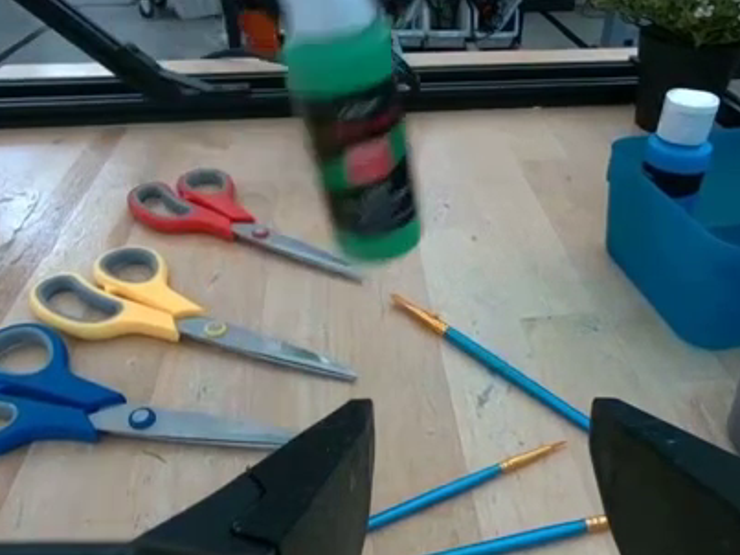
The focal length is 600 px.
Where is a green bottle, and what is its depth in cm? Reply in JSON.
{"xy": [336, 52], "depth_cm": 16.6}
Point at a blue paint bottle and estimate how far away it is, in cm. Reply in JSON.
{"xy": [680, 149], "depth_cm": 31.6}
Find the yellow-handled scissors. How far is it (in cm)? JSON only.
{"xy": [145, 309], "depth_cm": 31.5}
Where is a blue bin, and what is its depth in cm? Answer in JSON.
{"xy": [700, 258], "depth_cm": 28.1}
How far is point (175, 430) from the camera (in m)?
0.26
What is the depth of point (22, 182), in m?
0.45
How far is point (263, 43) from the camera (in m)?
2.36
